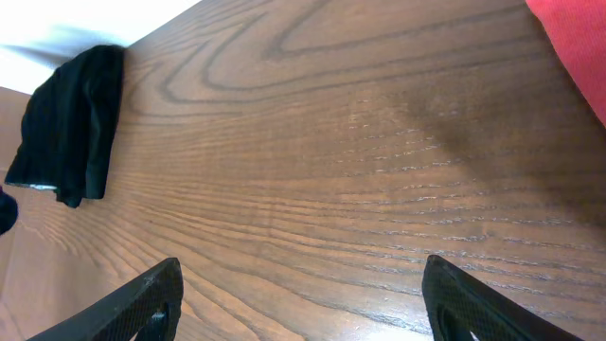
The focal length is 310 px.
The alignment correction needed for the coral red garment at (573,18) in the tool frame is 4.6 inches to the right and 3.0 inches up.
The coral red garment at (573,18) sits 6.2 inches from the gripper's fingertips.
